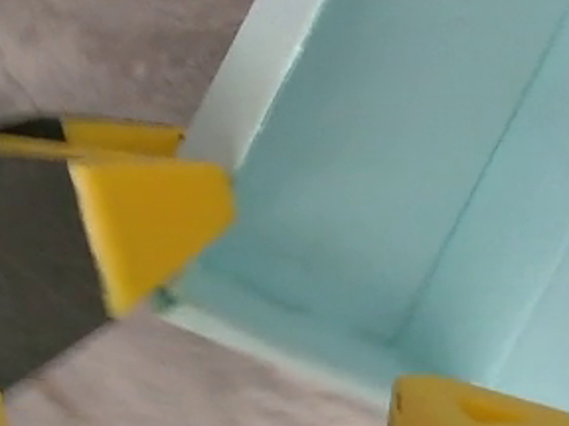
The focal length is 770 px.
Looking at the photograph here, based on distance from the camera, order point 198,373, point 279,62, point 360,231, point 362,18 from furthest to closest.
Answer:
point 198,373
point 360,231
point 362,18
point 279,62

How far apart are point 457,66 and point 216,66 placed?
0.478 feet

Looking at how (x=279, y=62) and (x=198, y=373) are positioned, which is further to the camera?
(x=198, y=373)

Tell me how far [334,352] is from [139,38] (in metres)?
0.234

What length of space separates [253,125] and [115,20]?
264 millimetres

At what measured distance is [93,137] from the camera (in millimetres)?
231

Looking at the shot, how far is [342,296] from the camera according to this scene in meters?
0.248

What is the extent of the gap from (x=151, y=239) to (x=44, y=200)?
2.5 centimetres

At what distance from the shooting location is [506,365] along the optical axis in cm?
24.5

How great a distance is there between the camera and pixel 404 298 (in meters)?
0.263

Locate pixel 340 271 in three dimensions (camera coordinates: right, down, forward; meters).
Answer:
(0.017, 0.017, 0.245)

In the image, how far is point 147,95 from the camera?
0.386 m

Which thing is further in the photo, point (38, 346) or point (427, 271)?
point (427, 271)

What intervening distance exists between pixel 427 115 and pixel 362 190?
0.103 feet

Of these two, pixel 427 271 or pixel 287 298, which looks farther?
pixel 427 271

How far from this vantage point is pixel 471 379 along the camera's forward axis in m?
0.250

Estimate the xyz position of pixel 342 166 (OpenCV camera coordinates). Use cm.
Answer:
(1.7, -1.4, 23.4)

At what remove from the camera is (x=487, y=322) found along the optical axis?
25.2cm

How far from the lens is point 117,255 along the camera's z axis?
0.164m

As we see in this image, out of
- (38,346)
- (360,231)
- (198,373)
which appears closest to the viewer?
(38,346)

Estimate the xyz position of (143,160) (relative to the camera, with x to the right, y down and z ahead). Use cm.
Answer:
(-3.2, -1.2, 17.2)

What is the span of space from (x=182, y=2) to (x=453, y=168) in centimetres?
19.4

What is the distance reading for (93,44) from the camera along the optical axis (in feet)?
1.410
